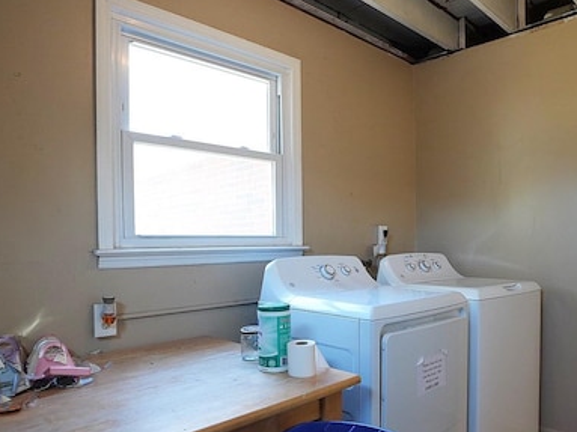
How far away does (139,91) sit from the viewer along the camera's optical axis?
5.96 feet

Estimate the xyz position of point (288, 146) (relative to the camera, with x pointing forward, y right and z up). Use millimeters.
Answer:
(2224, 10, 344)

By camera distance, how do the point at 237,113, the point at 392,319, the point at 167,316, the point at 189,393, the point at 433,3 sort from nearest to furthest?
the point at 189,393 < the point at 392,319 < the point at 167,316 < the point at 237,113 < the point at 433,3

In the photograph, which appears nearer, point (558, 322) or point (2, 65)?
point (2, 65)

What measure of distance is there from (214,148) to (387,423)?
1.34 meters

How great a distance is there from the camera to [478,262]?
2.51 m

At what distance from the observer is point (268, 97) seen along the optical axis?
2227mm

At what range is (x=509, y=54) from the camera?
2.45 meters

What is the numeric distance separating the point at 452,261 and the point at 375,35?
1558mm

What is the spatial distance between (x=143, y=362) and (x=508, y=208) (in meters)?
2.07

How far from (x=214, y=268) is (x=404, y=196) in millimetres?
1475

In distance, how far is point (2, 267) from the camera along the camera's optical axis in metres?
1.45

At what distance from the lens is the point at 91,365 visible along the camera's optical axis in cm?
141

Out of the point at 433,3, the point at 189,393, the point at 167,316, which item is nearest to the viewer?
the point at 189,393

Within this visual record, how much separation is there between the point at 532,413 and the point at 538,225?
1.01 metres

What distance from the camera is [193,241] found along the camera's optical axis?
187 cm

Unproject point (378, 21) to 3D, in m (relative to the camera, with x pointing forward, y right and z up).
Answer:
(2.78, 0.58, 1.22)

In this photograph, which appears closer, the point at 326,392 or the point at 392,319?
the point at 326,392

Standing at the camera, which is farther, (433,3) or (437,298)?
(433,3)

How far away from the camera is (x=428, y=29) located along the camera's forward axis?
253 cm

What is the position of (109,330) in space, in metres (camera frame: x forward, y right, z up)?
(1.60, -0.64, -0.42)

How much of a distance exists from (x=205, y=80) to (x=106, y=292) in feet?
3.33

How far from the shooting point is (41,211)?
4.98 ft
